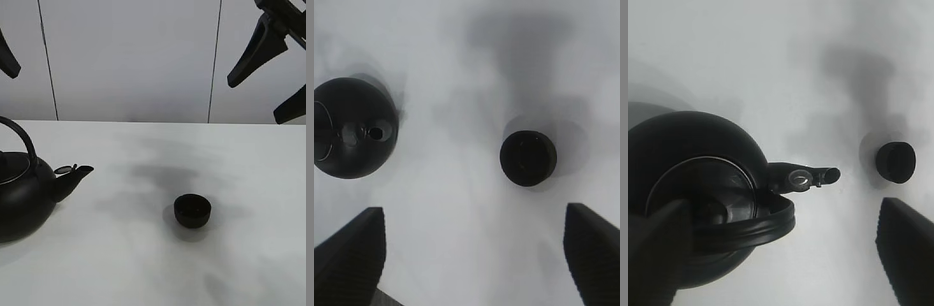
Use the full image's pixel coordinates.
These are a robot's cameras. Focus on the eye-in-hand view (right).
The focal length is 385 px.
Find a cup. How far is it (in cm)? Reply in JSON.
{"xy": [896, 161], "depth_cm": 40.8}
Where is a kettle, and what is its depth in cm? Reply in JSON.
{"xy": [682, 192], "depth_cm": 20.3}
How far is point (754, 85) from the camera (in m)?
0.337
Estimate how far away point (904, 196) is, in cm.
43.2
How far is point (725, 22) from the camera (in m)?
0.322
